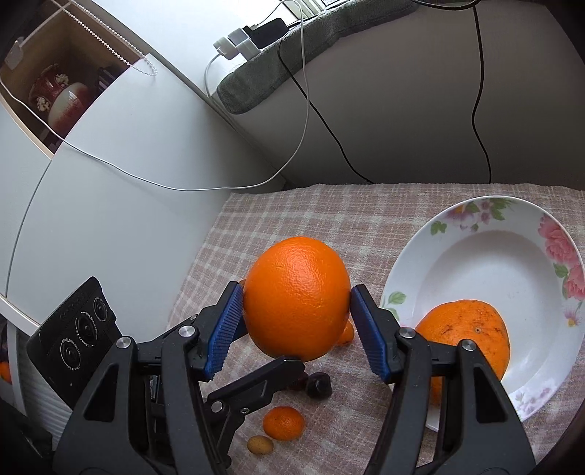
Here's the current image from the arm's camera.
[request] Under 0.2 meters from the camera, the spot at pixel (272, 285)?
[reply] Yes
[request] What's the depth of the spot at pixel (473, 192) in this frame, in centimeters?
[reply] 17.2 centimeters
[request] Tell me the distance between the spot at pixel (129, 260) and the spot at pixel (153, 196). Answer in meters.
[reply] 0.138 meters
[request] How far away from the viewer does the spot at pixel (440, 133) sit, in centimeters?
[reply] 25.6 centimeters
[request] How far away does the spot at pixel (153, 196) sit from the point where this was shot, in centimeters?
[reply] 38.5 centimeters
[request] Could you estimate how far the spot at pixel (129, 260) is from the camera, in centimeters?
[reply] 35.5 centimeters
